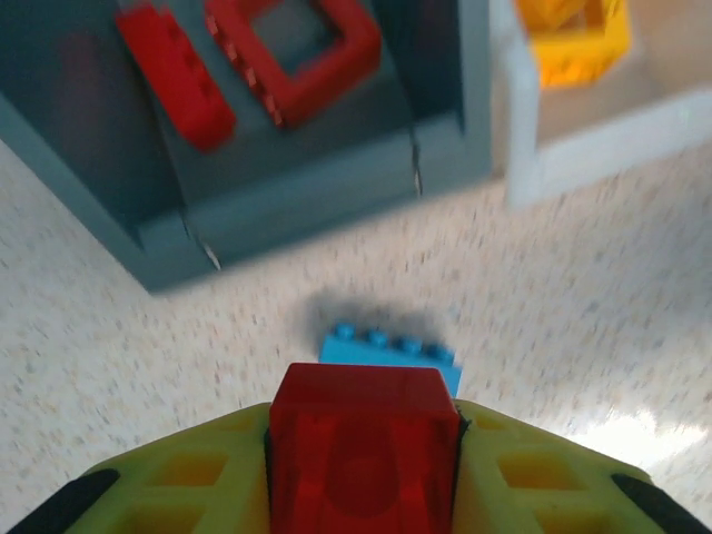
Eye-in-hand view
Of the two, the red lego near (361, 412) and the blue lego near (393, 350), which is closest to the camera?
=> red lego
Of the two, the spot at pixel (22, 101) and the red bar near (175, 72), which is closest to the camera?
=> spot at pixel (22, 101)
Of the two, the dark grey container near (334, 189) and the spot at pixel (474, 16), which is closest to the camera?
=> spot at pixel (474, 16)
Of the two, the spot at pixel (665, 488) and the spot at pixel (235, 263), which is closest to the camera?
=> spot at pixel (235, 263)
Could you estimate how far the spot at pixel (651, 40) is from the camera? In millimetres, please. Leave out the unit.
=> 223
